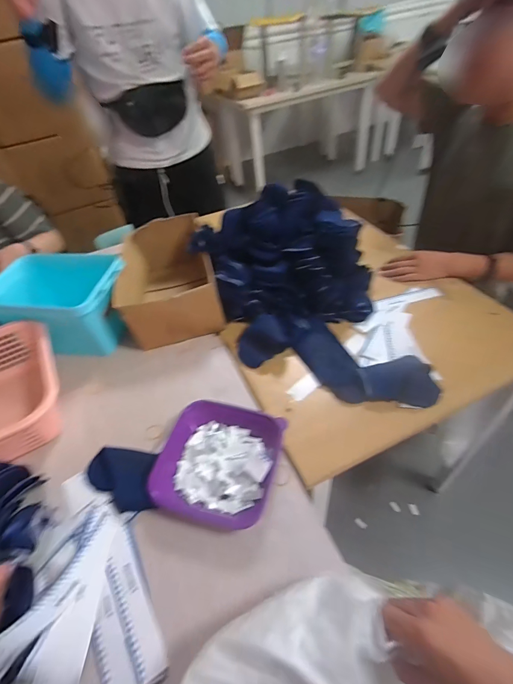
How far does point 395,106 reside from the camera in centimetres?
93.5

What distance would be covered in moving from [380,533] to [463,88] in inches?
55.87

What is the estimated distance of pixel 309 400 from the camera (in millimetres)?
645

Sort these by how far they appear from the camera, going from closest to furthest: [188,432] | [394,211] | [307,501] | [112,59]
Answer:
[307,501], [188,432], [112,59], [394,211]

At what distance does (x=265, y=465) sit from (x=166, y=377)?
30.7cm

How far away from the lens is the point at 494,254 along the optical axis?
86.2 centimetres

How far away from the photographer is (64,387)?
27.40 inches

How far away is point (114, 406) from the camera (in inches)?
25.92

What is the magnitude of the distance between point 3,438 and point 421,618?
631mm

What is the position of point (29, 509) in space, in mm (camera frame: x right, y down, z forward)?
(-337, 249, 505)

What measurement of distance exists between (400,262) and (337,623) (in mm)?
789

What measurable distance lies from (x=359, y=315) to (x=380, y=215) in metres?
1.25

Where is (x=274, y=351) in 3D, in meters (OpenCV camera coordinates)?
(0.039, 0.021, 0.716)

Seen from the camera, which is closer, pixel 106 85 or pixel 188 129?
pixel 106 85

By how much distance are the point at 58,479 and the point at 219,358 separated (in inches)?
14.01

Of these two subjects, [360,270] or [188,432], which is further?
[360,270]

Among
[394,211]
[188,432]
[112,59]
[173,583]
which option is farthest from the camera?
[394,211]

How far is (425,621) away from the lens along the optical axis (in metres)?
0.33

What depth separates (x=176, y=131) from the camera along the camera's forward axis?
133.4 centimetres

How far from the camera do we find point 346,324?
788 millimetres

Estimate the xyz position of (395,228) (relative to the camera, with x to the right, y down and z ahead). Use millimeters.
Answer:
(713, -583, 1745)

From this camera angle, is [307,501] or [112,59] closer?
[307,501]

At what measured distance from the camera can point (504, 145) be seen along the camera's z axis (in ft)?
2.53
